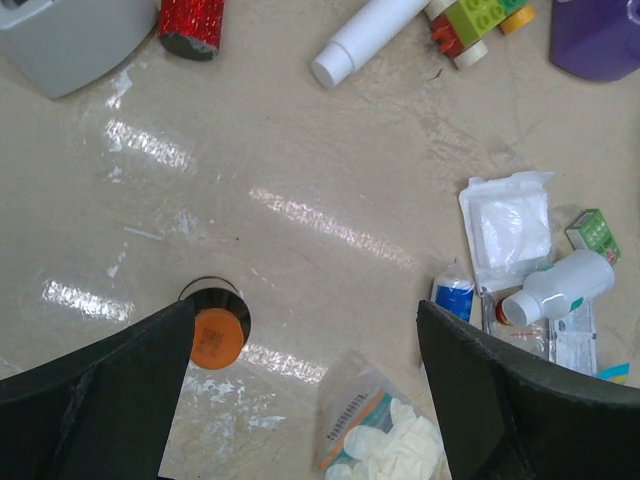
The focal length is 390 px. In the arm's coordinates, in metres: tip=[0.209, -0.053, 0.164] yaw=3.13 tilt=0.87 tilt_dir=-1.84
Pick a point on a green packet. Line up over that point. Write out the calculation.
Green packet: at (590, 232)
Going straight down, the gripper lands at: (253, 273)
Offset right in the image ≈ 0.325 m
Offset up in the image ≈ 0.033 m
Image right, in the arm's axes = (cos(yaw), sin(yaw)) = (cos(3.13), sin(3.13)) = (-1.000, 0.012)
Image up, in the arm's axes = (-sin(yaw), cos(yaw)) = (-0.012, -1.000)
Move = offset right · image right + offset up · image up = 0.325 · (-1.000, 0.012) + 0.033 · (-0.012, -1.000) = (-0.325, -0.029) m
Target = tip + move = (0.209, -0.053) + (-0.325, -0.029) = (-0.116, -0.082) m
Length of the move = √((-0.325)² + (-0.029)²) = 0.326 m
Lined up before moving (within 0.02 m)? 0.326 ≥ 0.02, so no
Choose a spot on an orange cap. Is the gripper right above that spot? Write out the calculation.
Orange cap: at (218, 337)
Going straight down, the gripper lands at: (253, 273)
Offset right in the image ≈ -0.030 m
Offset up in the image ≈ -0.022 m
Image right, in the arm's axes = (cos(yaw), sin(yaw)) = (cos(3.13), sin(3.13)) = (-1.000, 0.012)
Image up, in the arm's axes = (-sin(yaw), cos(yaw)) = (-0.012, -1.000)
Move = offset right · image right + offset up · image up = -0.030 · (-1.000, 0.012) + (-0.022) · (-0.012, -1.000) = (0.030, 0.022) m
Target = tip + move = (0.209, -0.053) + (0.030, 0.022) = (0.239, -0.031) m
Length of the move = √(0.030² + 0.022²) = 0.037 m
Lined up (within 0.02 m)? 0.037 ≥ 0.02, so no
